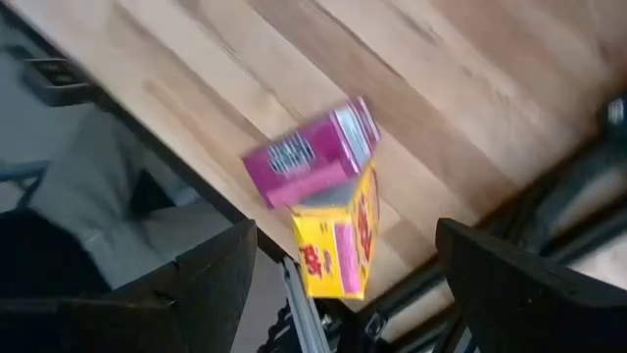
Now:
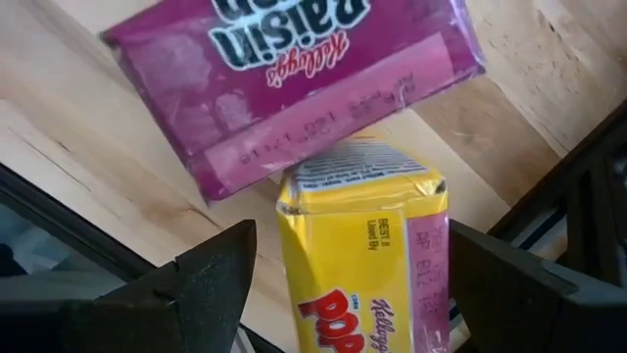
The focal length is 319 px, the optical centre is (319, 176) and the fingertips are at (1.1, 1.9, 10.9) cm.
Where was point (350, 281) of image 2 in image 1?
[315, 242]
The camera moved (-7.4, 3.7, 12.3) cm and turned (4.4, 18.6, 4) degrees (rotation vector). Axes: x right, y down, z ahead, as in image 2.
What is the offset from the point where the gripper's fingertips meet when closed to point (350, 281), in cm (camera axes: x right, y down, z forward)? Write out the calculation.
In image 1: (315, 242)
Lens distortion: small
Corrected for the turn = (315, 242) rotated by (-4.4, -18.6, -4) degrees = (212, 277)
Disparity in x = 212 − 350 = -138 px
Pixels from centre = 212 − 319 = -107 px
Depth = (focal length × move right − pixels from centre × move ahead) ÷ disparity = (319 × (-7.4) − (-107) × 12.3) ÷ (-138) = (-2360.6 − (-1316.1)) ÷ (-138) = -1044.5 ÷ (-138) = 7.6 cm
Right of the camera = (x − centre x) × depth ÷ focal length = (350 − 319) × 7.6 ÷ 319 = 0.7 cm
Down from the camera = (y − centre y) × depth ÷ focal length = (281 − 176) × 7.6 ÷ 319 = 2.5 cm
Offset = (right, down, depth) − fingertips = (0.7, 2.5, 7.6) − (1.1, 1.9, 10.9) = (-0.4, 0.6, -3.3) cm
If I closed now, would that point be between the fingertips? maybe
